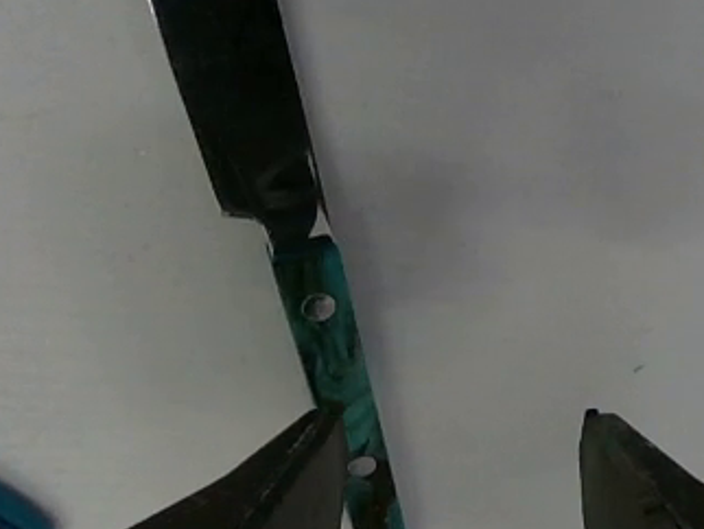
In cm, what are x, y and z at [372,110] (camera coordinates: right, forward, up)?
(0.4, 13.8, 2.4)

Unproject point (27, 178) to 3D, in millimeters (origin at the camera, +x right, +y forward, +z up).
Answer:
(-47, 134, 13)

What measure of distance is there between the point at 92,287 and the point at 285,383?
0.04 meters

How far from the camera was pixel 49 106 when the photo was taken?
5.05 inches

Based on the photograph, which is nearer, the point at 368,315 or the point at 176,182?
the point at 176,182

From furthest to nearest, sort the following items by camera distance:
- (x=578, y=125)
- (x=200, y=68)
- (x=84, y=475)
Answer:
(x=84, y=475) > (x=578, y=125) > (x=200, y=68)

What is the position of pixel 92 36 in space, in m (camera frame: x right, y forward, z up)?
(-0.035, 0.123, 0.031)

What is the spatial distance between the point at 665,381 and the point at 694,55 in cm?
8.4

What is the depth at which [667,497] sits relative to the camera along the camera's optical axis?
9.5cm

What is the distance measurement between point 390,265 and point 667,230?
0.187ft

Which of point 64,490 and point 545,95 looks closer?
point 545,95

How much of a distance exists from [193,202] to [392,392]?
61 millimetres

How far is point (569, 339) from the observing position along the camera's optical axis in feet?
0.59

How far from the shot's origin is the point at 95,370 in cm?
15.9

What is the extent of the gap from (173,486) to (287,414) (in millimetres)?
29

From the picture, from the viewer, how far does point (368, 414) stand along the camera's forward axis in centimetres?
17.3

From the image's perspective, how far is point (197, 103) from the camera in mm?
128

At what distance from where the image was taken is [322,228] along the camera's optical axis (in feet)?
0.48

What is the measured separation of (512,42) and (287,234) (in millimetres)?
47

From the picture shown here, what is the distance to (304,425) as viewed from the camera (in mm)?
135

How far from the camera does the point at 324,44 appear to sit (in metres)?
0.13

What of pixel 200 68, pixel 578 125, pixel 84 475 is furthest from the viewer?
pixel 84 475

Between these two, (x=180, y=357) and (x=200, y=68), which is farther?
(x=180, y=357)
